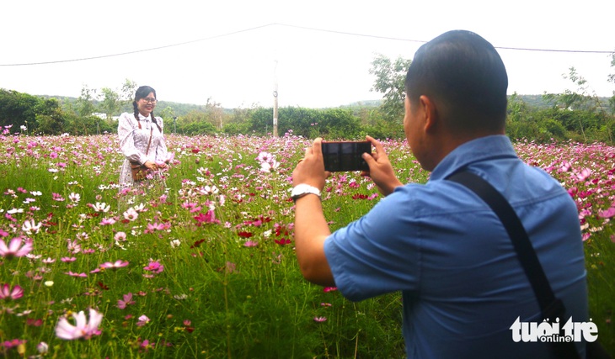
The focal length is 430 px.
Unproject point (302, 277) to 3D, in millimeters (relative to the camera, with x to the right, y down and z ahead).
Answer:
(-25, 447, 1930)

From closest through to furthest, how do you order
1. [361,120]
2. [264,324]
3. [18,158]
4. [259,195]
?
1. [264,324]
2. [259,195]
3. [18,158]
4. [361,120]

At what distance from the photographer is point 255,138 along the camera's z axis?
11500 mm

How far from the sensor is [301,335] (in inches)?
66.6

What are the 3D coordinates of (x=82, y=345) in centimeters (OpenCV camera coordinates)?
(-73, 54, 137)

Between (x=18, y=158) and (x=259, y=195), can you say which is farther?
(x=18, y=158)

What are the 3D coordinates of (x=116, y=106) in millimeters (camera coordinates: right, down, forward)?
(-21701, -8335, 48406)

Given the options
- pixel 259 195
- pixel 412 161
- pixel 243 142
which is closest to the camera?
pixel 259 195

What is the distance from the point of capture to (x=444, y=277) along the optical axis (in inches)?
34.4

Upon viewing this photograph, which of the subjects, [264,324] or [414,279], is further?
[264,324]

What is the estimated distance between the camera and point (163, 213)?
2.88 m

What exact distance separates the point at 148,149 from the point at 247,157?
3.06 m

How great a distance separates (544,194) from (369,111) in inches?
1051

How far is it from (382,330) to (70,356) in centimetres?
136

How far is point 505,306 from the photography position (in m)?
0.87

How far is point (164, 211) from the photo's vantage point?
2.88 metres

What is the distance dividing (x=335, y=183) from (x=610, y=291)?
2084 millimetres

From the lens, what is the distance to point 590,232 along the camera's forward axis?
2033mm

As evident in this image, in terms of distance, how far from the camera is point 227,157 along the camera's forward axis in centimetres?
702

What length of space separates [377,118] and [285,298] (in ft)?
68.3

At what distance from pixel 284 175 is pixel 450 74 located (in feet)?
10.2

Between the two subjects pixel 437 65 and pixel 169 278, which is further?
pixel 169 278

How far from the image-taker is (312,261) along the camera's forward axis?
3.31 ft
